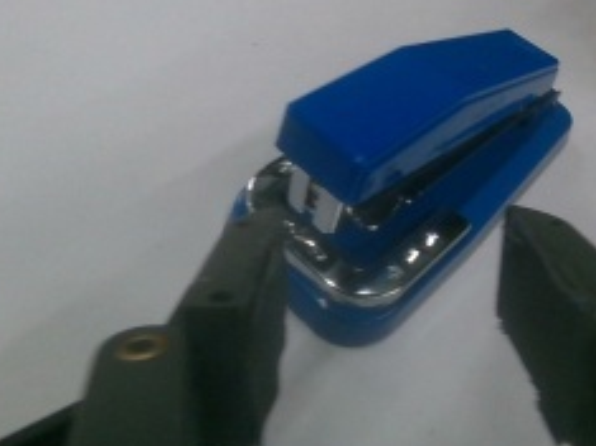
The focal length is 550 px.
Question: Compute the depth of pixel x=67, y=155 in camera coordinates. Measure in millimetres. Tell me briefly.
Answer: Pixel x=67, y=155 has a depth from the camera of 174 millimetres.

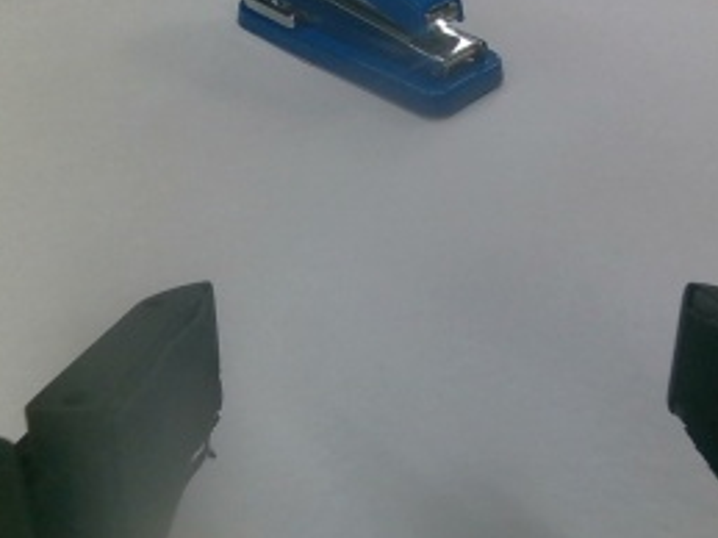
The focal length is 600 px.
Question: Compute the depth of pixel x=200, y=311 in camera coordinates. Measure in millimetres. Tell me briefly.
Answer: Pixel x=200, y=311 has a depth from the camera of 89 millimetres.

